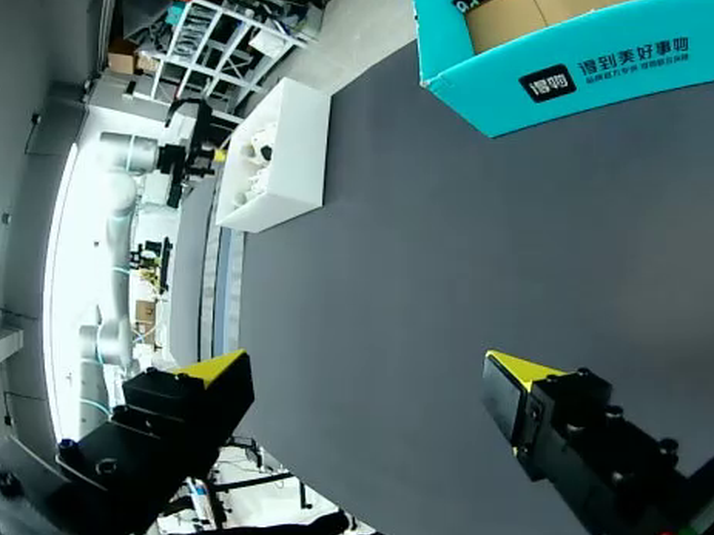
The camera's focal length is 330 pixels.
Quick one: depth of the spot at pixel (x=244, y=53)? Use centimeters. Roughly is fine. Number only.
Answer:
354
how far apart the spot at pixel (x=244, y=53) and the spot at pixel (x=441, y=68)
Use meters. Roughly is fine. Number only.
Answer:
4.49
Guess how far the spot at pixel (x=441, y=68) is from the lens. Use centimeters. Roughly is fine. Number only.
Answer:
33
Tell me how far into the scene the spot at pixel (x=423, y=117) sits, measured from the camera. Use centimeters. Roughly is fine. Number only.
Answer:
51
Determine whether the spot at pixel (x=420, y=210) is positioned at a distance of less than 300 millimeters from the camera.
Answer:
no
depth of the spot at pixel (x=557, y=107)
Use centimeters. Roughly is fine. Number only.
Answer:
30
